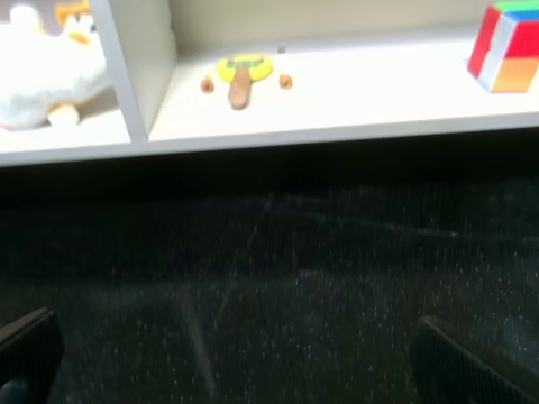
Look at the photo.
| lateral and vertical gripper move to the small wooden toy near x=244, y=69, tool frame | 0.2 centimetres right, 2.8 centimetres up |
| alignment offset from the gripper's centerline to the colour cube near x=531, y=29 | 18.9 centimetres right, 6.2 centimetres up |
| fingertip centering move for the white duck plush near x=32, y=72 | 14.2 centimetres left, 3.6 centimetres up |
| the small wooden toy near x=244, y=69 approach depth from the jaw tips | 25.8 centimetres |
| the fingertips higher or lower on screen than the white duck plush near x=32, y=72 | lower |
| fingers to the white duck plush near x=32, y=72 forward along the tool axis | 18.5 centimetres |
